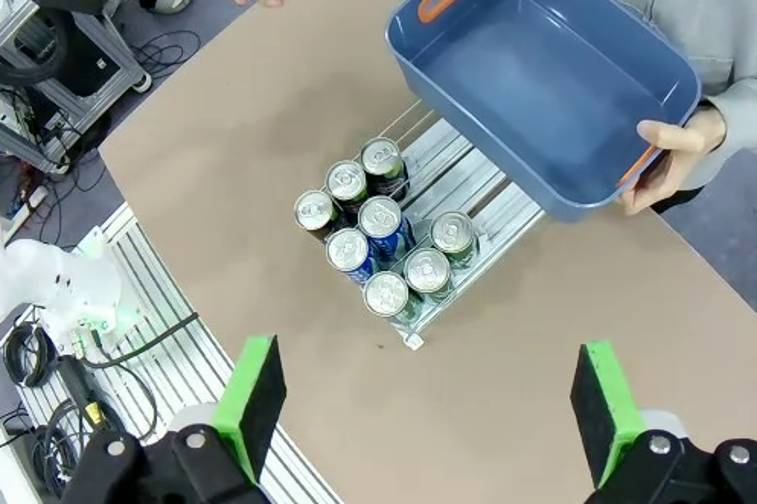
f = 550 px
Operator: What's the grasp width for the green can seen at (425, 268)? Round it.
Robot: 0.05 meters
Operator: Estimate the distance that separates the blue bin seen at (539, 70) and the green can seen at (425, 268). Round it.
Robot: 0.26 meters
